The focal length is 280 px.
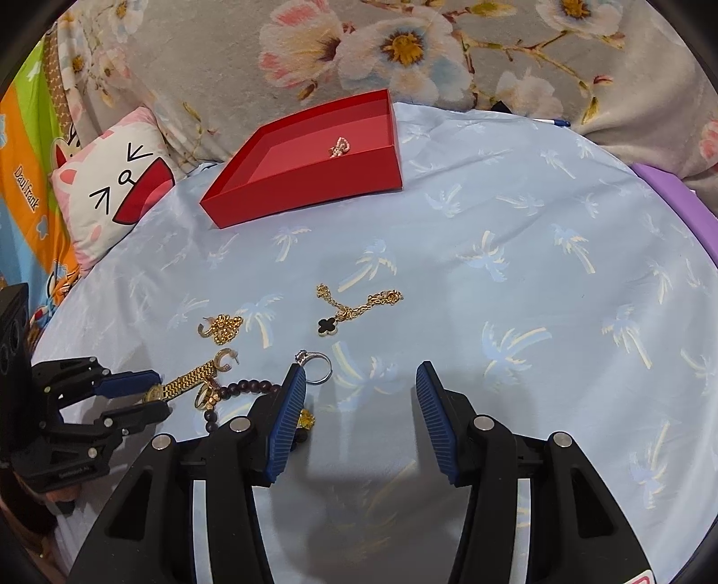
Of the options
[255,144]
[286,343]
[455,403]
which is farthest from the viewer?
[255,144]

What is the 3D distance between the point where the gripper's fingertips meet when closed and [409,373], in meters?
0.031

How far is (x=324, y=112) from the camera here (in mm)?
394

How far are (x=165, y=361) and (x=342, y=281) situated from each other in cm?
16.6

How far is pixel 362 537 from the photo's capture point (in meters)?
0.093

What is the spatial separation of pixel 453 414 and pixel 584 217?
24.5 cm

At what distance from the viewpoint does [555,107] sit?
0.972 ft

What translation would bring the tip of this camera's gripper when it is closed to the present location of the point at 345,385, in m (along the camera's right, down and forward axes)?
(-0.010, 0.010, 0.021)

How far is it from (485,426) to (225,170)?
1.369 feet

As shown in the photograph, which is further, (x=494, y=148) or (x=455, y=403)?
(x=494, y=148)

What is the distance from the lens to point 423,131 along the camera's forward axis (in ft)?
1.109

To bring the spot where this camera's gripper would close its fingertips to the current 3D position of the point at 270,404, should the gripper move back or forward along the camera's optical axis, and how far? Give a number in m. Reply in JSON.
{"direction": "back", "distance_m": 0.038}

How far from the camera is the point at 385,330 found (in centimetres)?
16.9

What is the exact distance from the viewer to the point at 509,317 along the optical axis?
0.507 ft

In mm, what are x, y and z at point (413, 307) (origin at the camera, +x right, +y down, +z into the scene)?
(34, 4, 176)

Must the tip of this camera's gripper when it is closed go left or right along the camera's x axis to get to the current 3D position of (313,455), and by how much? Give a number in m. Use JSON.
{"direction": "left", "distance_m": 0.025}

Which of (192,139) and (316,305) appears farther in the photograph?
(192,139)

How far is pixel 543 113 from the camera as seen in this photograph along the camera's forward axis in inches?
12.58

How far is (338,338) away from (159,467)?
0.428 ft

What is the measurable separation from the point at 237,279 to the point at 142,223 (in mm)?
474

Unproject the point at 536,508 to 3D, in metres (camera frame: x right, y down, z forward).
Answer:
(0.051, 0.060, 0.052)

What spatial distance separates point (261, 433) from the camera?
0.076m

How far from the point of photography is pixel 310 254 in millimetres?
236

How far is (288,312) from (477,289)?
13.3 centimetres

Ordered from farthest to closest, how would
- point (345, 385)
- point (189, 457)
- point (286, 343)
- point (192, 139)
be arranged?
1. point (192, 139)
2. point (286, 343)
3. point (345, 385)
4. point (189, 457)

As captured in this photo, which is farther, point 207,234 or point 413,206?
point 207,234

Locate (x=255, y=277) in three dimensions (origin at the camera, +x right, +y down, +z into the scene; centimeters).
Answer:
(-9.4, -2.2, 23.4)
